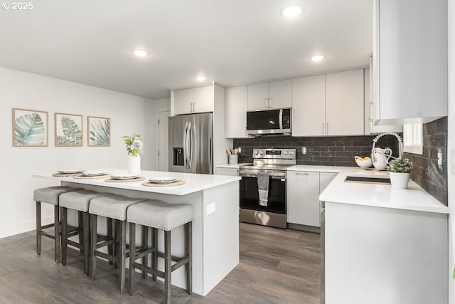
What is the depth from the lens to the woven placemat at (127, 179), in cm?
222.9
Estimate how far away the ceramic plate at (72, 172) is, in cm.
269.1
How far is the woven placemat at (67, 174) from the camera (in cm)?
260.5
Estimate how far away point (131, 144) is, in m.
2.500
